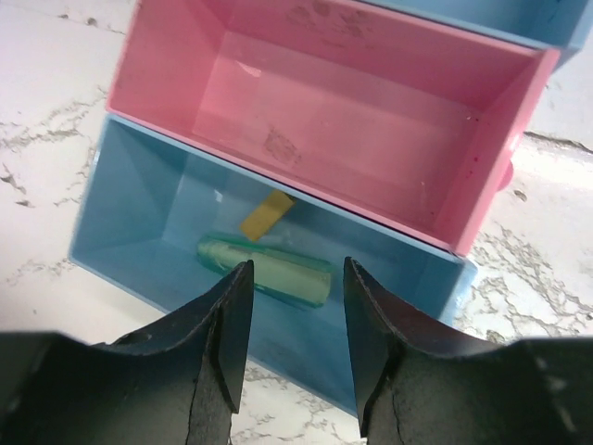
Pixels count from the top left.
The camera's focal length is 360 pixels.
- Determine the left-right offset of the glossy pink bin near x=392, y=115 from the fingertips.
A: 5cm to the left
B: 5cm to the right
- B
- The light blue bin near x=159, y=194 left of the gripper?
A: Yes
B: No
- A
